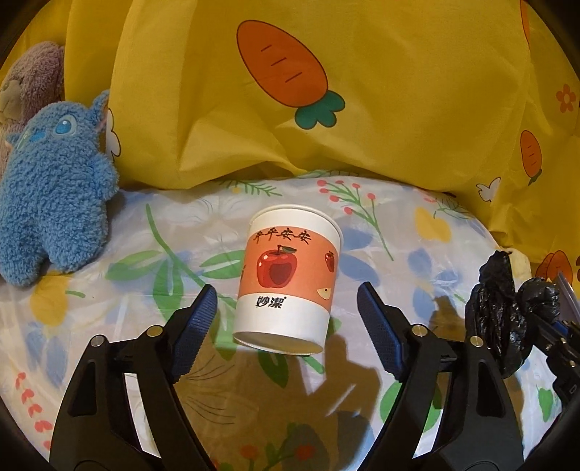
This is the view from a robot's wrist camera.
**Question:** As seen in the photo, which lies farther from the camera: the paper cup at pixel (x=290, y=275) or the flowered sheet at pixel (x=417, y=260)?
A. the flowered sheet
B. the paper cup
**Answer:** A. the flowered sheet

**Question:** The point at (x=338, y=47) — depth?
A. 120 millimetres
B. 186 millimetres
C. 77 millimetres
D. 49 millimetres
**Answer:** B. 186 millimetres

**Question:** Depth estimate for the point at (x=128, y=288), please.
A. 502 millimetres
B. 266 millimetres
C. 140 millimetres
**Answer:** C. 140 millimetres

**Question:** What's the camera's distance to the yellow carrot-print cloth at pixel (x=363, y=108)?
A. 236 millimetres
B. 89 millimetres
C. 384 millimetres
D. 145 millimetres
**Answer:** A. 236 millimetres

**Question:** Compare the point at (x=145, y=264) with the point at (x=386, y=187): which one is closer to the camera?
A. the point at (x=386, y=187)
B. the point at (x=145, y=264)
**Answer:** B. the point at (x=145, y=264)

